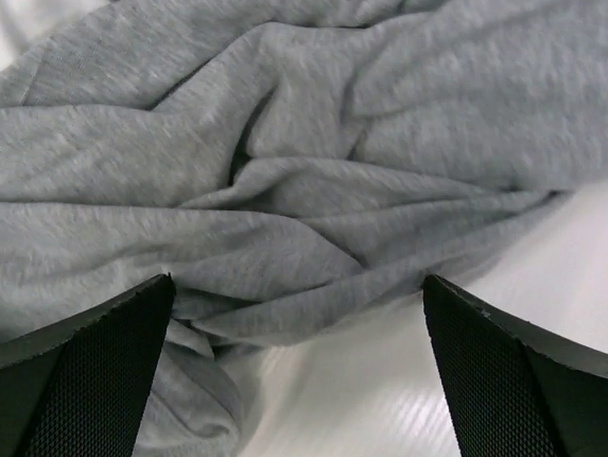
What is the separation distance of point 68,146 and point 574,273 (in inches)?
8.26

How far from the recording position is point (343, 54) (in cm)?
14.6

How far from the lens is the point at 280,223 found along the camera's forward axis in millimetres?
147

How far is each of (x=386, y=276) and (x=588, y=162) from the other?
8.3cm

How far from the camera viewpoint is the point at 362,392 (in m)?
0.18

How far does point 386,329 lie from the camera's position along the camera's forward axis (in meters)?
0.18

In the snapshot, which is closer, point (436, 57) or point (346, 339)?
point (436, 57)

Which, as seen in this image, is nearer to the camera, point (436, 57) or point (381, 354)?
point (436, 57)

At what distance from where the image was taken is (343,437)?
18.0 centimetres

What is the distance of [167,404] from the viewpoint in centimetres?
13.7

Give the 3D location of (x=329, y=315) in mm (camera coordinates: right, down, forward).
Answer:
(9, 31, 148)

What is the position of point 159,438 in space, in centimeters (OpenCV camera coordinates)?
(-4.8, 7.0, 13.8)

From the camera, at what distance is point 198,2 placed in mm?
147

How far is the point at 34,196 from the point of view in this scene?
0.504ft

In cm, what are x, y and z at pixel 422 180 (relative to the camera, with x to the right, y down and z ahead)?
(4.2, -1.7, 14.8)

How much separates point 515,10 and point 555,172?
5.8 cm

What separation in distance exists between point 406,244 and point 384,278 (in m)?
0.01

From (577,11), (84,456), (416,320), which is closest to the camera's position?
(84,456)

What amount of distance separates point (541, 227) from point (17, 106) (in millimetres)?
215

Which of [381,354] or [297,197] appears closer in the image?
[297,197]

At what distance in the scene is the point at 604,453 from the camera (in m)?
0.06

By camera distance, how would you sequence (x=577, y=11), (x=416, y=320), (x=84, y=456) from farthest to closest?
(x=416, y=320) > (x=577, y=11) > (x=84, y=456)

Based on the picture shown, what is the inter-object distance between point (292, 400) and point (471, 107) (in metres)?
0.14
